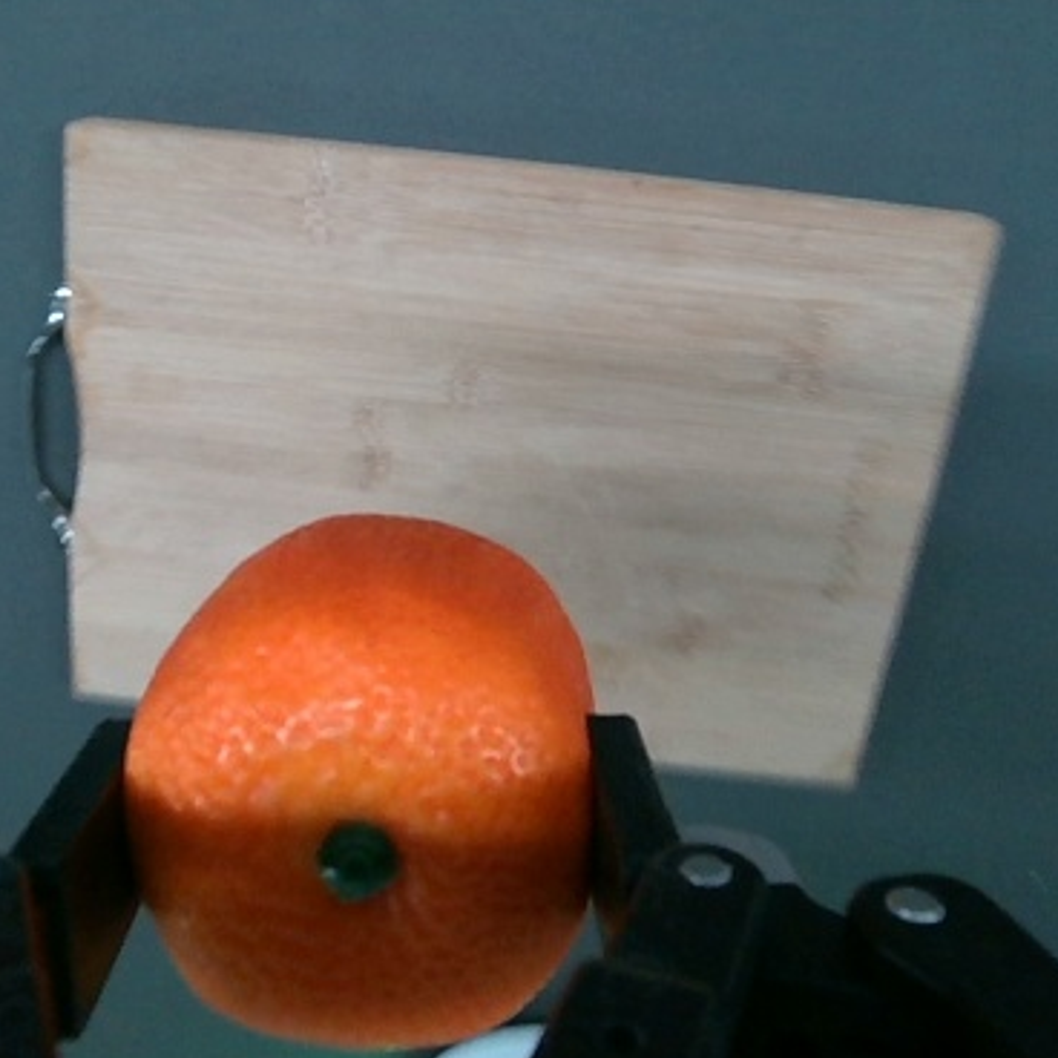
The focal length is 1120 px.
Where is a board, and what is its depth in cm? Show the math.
Position in the image: (682, 389)
Endpoints: (79, 401), (929, 502)
Size in the image = √((929 − 79)² + (502 − 401)²) = 856 px
Actual size ≈ 32.8 cm
Depth = focal length × actual size ÷ size in the image = 1120 × 32.8 ÷ 856 = 42.9 cm
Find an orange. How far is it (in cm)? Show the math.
Position in the image: (357, 757)
Endpoints: (127, 780), (587, 780)
Size in the image = 587 − 127 = 460 px
Actual size ≈ 5.8 cm
Depth = focal length × actual size ÷ size in the image = 1120 × 5.8 ÷ 460 = 14.1 cm
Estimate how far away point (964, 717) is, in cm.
46.0
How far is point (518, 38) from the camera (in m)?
0.387
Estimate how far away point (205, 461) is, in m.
0.436
